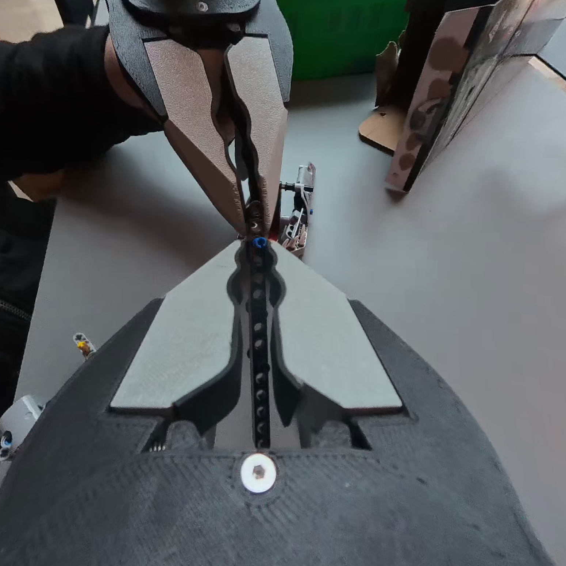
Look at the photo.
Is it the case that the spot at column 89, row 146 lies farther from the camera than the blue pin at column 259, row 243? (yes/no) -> Yes.
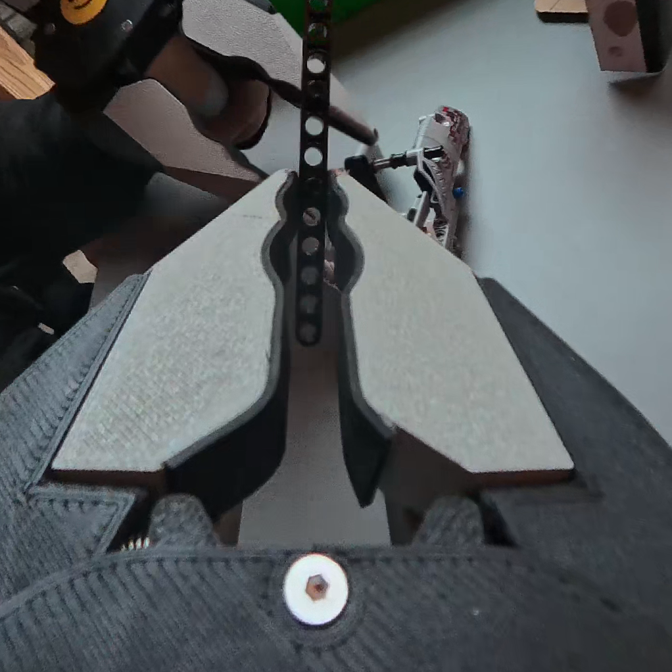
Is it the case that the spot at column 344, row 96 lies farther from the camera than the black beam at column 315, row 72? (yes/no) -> Yes.
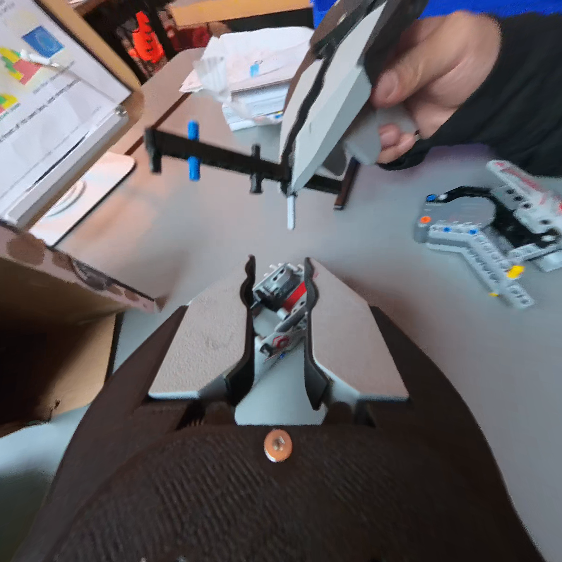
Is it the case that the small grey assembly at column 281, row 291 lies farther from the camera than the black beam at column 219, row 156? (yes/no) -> Yes.
